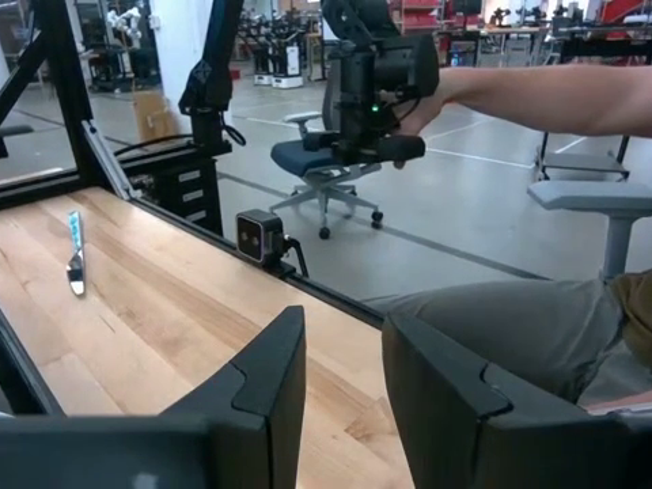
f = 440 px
Q: Is the black tray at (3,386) within a radius of 50 centimeters around the gripper fingertips?
A) No
B) Yes
A: B
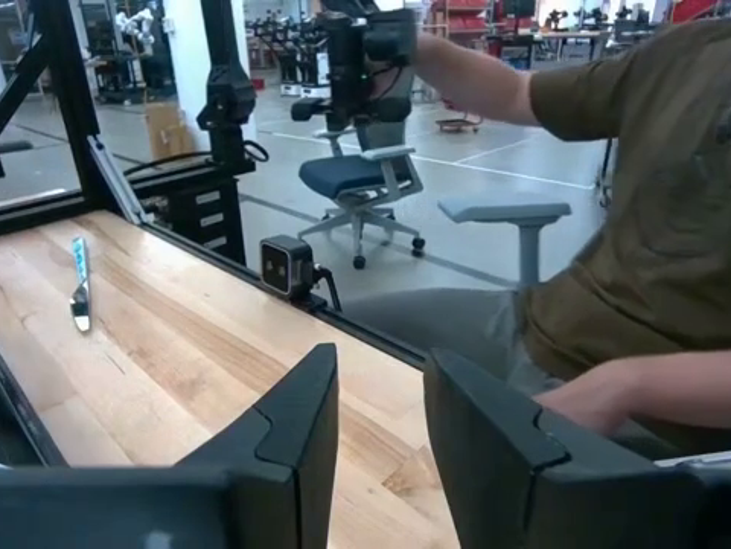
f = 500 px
Q: Is the olive shirt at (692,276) within a radius of 91 centimeters around the gripper fingertips?
A) No
B) Yes
A: B
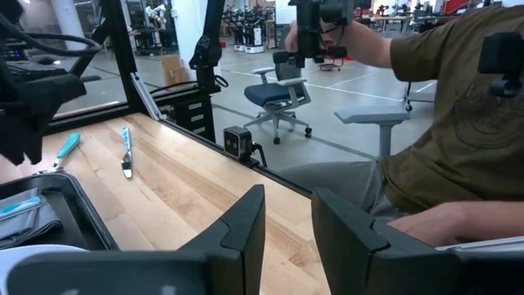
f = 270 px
Q: Is the olive shirt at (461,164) within a radius of 20 centimeters around the gripper fingertips?
A) No
B) Yes
A: A
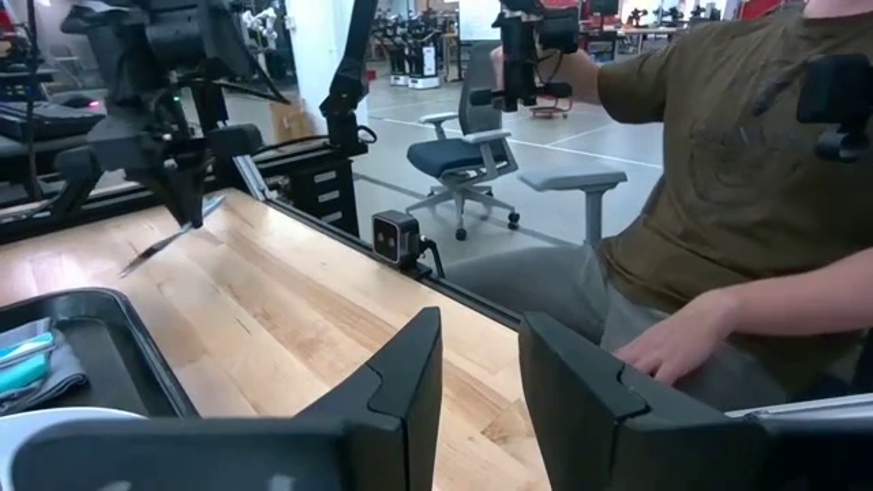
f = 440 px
Q: Is the black tray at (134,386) within a radius of 20 centimeters around the gripper fingertips?
A) Yes
B) No
A: B
